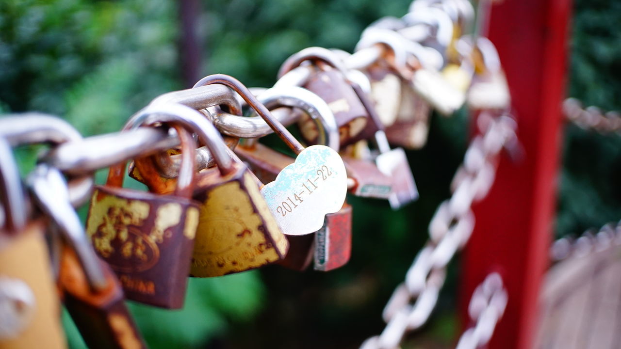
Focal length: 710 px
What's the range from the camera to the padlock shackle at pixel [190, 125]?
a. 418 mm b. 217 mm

b.

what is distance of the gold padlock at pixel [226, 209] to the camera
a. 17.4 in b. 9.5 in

b.

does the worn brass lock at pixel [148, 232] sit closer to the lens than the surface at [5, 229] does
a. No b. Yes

a.

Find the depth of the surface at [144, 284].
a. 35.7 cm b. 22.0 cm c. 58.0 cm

b.

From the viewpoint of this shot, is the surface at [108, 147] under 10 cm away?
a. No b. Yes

a.

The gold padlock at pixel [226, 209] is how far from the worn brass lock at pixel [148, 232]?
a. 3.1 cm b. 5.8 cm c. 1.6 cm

a.

